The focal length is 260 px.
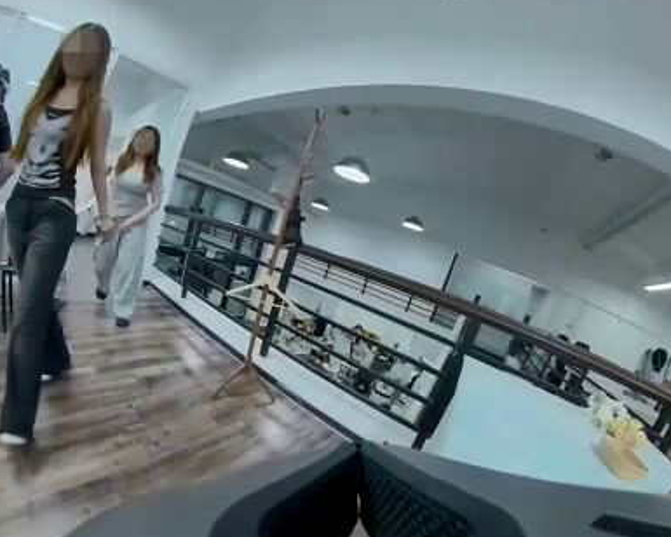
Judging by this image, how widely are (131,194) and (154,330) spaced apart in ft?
3.462

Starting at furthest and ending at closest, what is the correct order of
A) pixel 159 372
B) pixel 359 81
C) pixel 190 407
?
pixel 359 81 > pixel 159 372 > pixel 190 407

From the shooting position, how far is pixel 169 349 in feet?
5.494

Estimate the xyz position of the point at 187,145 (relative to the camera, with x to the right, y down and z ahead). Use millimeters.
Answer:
(-3083, -2654, 5112)

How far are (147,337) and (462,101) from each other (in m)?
2.652

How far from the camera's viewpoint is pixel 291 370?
1.816 meters

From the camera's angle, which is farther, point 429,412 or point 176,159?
point 176,159

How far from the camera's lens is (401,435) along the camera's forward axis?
1352 mm

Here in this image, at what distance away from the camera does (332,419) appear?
140.2cm

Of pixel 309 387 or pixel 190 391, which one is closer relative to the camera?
pixel 190 391

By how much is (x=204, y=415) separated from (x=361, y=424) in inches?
35.44

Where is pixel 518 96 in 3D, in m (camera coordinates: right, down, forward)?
(0.940, -0.965, 1.145)

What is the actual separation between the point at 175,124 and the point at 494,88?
3.043 meters

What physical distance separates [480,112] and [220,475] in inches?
92.37

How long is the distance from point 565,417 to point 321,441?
117.8cm

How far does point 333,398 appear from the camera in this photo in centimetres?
161.3

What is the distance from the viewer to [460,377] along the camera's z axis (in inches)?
29.91

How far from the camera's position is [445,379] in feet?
3.982

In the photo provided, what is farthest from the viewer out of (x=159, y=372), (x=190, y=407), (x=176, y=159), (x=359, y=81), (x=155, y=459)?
(x=176, y=159)

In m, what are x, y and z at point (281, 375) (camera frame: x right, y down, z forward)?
(-0.385, 0.734, 1.711)

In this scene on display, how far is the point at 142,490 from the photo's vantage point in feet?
2.076

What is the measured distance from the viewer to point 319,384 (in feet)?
5.627
